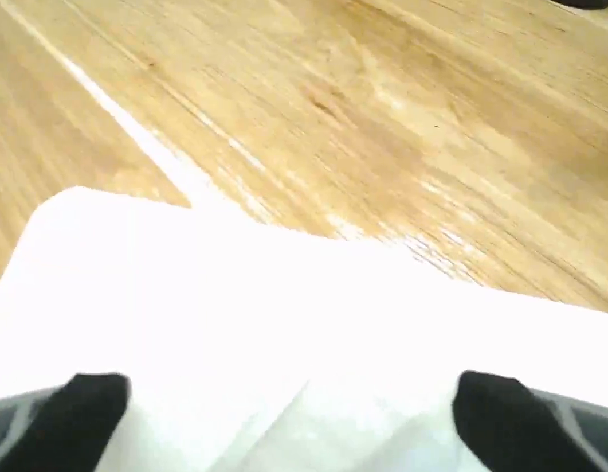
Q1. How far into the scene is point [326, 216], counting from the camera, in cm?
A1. 20.0 centimetres.

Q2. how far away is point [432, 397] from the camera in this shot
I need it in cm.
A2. 15.2 centimetres.

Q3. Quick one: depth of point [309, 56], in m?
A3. 0.270 metres.

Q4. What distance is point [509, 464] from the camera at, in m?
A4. 0.094 metres.

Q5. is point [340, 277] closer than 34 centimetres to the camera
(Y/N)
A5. Y.

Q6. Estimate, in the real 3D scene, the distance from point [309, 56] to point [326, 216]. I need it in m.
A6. 0.107 metres.

